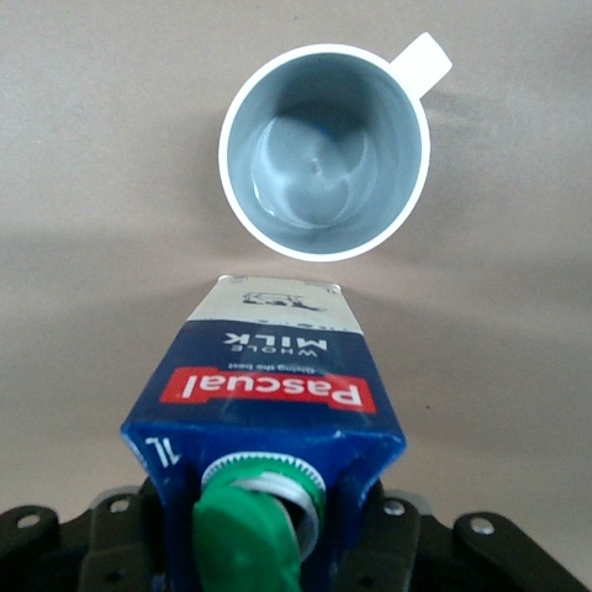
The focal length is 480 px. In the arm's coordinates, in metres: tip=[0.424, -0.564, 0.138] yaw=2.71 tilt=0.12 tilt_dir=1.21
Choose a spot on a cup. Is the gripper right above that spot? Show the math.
Cup: at (324, 138)
Spot straight below the gripper: (281, 353)
Gap right in the image ~ 0.028 m
Gap up in the image ~ 0.128 m
Image right, in the arm's axes = (cos(yaw), sin(yaw)) = (cos(2.71), sin(2.71)) = (-0.908, 0.418)
Image up, in the arm's axes = (-sin(yaw), cos(yaw)) = (-0.418, -0.908)
Move = gap right * image right + gap up * image up = 0.028 * (-0.908, 0.418) + 0.128 * (-0.418, -0.908) = (-0.079, -0.105) m
Target = tip + move = (0.424, -0.564) + (-0.079, -0.105) = (0.345, -0.669) m
Distance to move = sqrt((-0.079)**2 + (-0.105)**2) = 0.131 m
Lined up (within 0.02 m)? 0.131 >= 0.02, so no
